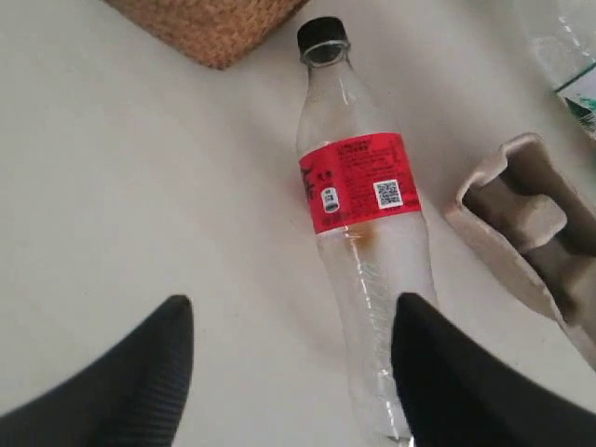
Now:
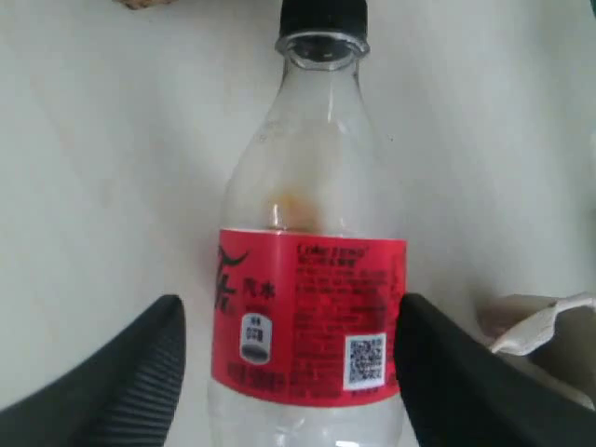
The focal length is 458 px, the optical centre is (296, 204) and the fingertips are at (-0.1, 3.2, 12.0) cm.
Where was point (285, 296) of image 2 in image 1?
[337, 174]
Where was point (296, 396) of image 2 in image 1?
[356, 218]
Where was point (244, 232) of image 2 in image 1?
[309, 153]
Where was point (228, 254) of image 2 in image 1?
[305, 168]
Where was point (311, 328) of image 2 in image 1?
[354, 184]
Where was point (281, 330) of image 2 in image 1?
[340, 190]
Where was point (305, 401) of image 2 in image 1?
[362, 219]
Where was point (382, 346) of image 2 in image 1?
[396, 186]
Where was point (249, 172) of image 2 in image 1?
[304, 128]
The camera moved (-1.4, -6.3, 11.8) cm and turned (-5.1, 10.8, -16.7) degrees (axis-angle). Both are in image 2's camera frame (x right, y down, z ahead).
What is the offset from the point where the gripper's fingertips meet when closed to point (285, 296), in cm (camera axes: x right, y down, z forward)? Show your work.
Match in image 1: (337, 174)
Lens distortion: small
Without the rotation = (337, 174) rotated by (5.1, -10.8, 16.7) degrees = (265, 134)
Shift in y = 134 − 296 = -162 px
Pixels from centre = 134 − 204 = -70 px
Depth = (focal length × move down − pixels from centre × move ahead) / shift = (458 × (-6.3) − (-70) × 11.8) / (-162) = (-2885.4 − (-826)) / (-162) = -2059.4 / (-162) = 12.7 cm
Right of the camera = (x − centre x) × depth / focal length = (285 − 296) × 12.7 / 458 = -0.3 cm
Down from the camera = (y − centre y) × depth / focal length = (296 − 204) × 12.7 / 458 = 2.6 cm
From the fingertips = (right, down, depth) − fingertips = (-0.3, 2.6, 12.7) − (-0.1, 3.2, 12.0) = (-0.2, -0.6, 0.7) cm
If I closed now, would that point be between the fingertips? maybe
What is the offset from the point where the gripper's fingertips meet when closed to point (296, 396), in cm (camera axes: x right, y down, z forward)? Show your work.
Match in image 1: (356, 218)
Lens distortion: small
Without the rotation = (356, 218) rotated by (5.1, -10.8, 16.7) degrees = (270, 182)
Shift in y = 182 − 396 = -214 px
Pixels from centre = 182 − 204 = -22 px
Depth = (focal length × move down − pixels from centre × move ahead) / shift = (458 × (-6.3) − (-22) × 11.8) / (-214) = (-2885.4 − (-259.6)) / (-214) = -2625.8 / (-214) = 12.3 cm
Right of the camera = (x − centre x) × depth / focal length = (296 − 296) × 12.3 / 458 = 0.0 cm
Down from the camera = (y − centre y) × depth / focal length = (396 − 204) × 12.3 / 458 = 5.2 cm
From the fingertips = (right, down, depth) − fingertips = (0.0, 5.2, 12.3) − (-0.1, 3.2, 12.0) = (0.1, 2.0, 0.3) cm
If I closed now, would that point be between the fingertips? no
